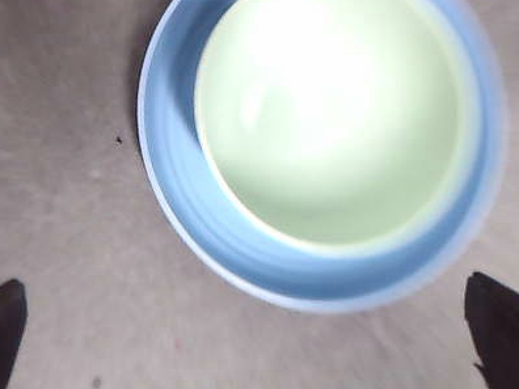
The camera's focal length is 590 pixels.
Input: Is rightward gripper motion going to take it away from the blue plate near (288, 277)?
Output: No
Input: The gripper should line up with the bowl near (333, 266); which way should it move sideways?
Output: Right
